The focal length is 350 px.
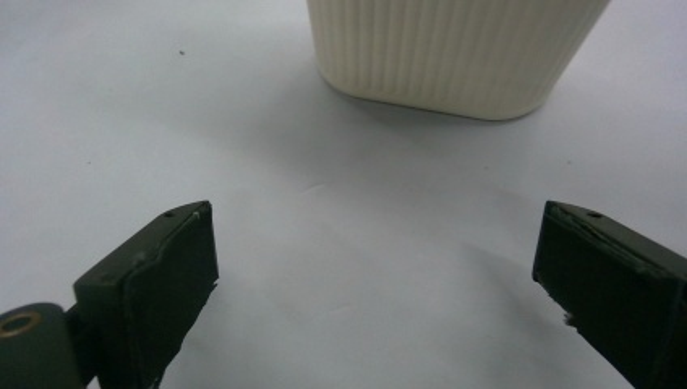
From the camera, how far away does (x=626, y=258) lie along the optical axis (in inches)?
2.48

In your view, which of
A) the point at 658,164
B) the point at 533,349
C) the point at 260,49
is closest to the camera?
the point at 533,349

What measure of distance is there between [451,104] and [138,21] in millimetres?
164

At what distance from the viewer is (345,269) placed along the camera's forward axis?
0.113 metres

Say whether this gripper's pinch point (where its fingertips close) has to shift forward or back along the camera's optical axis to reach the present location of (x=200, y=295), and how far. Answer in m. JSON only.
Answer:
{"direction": "back", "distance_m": 0.031}

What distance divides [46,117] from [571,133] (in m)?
0.217

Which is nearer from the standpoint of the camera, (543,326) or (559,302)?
(559,302)

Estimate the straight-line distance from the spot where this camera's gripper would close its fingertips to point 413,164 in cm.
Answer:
3.0

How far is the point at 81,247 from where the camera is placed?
123 mm

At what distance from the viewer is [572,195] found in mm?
120

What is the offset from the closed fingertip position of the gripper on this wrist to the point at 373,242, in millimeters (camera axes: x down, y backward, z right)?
(9, -4, 1)

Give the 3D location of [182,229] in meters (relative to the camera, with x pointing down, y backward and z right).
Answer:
(0.008, -0.075, -0.034)

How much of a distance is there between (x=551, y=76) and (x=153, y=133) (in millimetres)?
153

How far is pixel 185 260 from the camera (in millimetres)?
75

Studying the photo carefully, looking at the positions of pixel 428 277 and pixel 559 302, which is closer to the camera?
pixel 559 302

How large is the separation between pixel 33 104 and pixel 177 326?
15.1cm

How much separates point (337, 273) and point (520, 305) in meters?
0.056

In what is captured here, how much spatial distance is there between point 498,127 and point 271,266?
9.9 cm

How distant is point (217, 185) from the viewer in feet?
0.430

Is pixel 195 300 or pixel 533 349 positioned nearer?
pixel 195 300

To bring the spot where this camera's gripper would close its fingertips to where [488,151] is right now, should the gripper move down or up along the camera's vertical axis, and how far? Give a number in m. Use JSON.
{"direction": "up", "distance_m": 0.022}

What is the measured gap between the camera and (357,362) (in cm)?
10.0

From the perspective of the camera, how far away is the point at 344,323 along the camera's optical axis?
0.346 feet

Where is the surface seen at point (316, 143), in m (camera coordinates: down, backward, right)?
(-0.020, -0.137, -0.010)

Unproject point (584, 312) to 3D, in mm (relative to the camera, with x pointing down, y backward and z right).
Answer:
(25, -73, 51)

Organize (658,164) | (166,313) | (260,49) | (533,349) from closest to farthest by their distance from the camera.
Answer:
1. (166,313)
2. (533,349)
3. (658,164)
4. (260,49)

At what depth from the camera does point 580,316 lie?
0.244 feet
